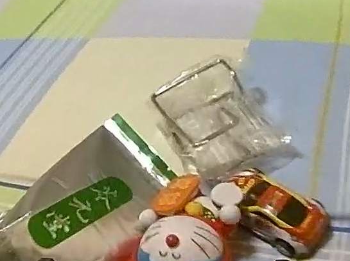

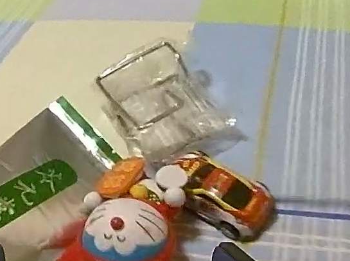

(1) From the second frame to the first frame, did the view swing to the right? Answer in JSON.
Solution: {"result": "no"}
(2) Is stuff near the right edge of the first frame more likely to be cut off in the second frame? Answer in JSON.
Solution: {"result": "no"}
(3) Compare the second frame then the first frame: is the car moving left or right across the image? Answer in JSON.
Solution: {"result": "right"}
